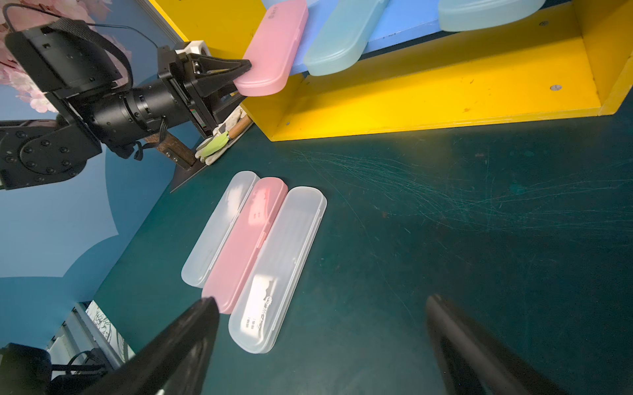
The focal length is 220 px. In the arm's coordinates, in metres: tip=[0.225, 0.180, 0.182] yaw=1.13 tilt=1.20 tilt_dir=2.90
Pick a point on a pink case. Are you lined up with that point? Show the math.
Pink case: at (229, 273)
Spot straight below the gripper: (406, 352)
Error right in the image ≈ -0.248 m
Error up in the image ≈ 0.105 m
Image right, in the arm's axes = (cos(yaw), sin(yaw)) = (cos(1.13), sin(1.13)) = (0.427, 0.904)
Image up, in the arm's axes = (-sin(yaw), cos(yaw)) = (-0.904, 0.427)
Move = error right * image right + error up * image up = -0.248 * (0.427, 0.904) + 0.105 * (-0.904, 0.427) = (-0.201, -0.179) m
New position = tip + move = (0.225, 0.180) + (-0.201, -0.179) = (0.024, 0.001) m
Length of the move = sqrt((-0.201)^2 + (-0.179)^2) = 0.269 m
Lined up (within 0.02 m)? 0.269 >= 0.02, so no
